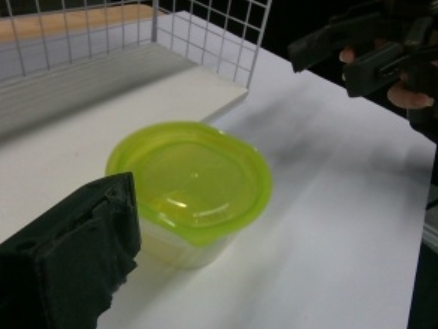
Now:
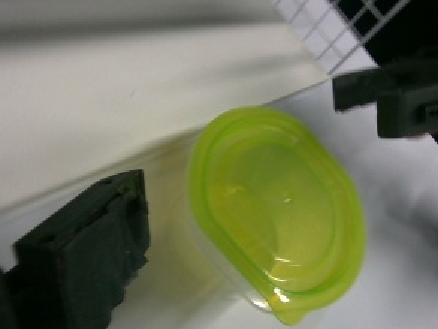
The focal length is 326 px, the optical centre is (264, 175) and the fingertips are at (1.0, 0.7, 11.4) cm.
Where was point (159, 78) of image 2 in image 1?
[97, 137]
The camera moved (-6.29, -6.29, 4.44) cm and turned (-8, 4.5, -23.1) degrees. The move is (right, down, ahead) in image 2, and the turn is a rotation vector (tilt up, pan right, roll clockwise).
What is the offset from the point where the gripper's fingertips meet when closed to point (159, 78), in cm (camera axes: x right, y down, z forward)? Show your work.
Same point in image 1: (97, 137)
Lens distortion: small
Without the rotation = (97, 137) rotated by (8, -4.5, 23.1) degrees = (97, 14)
Shift in y = 14 - 78 = -64 px
Pixels from centre = 14 - 175 = -161 px
Depth = (focal length * move down - pixels from centre * move ahead) / shift = (326 * (-6.29) - (-161) * 4.44) / (-64) = (-2050.54 - (-714.84)) / (-64) = -1335.7 / (-64) = 20.9 cm
Right of the camera = (x - centre x) * depth / focal length = (159 - 264) * 20.9 / 326 = -6.7 cm
Down from the camera = (y - centre y) * depth / focal length = (78 - 175) * 20.9 / 326 = -6.2 cm
Offset = (right, down, depth) - fingertips = (-6.7, -6.2, 20.9) - (1.0, 0.7, 11.4) = (-7.7, -6.9, 9.5) cm
Between the fingers? no
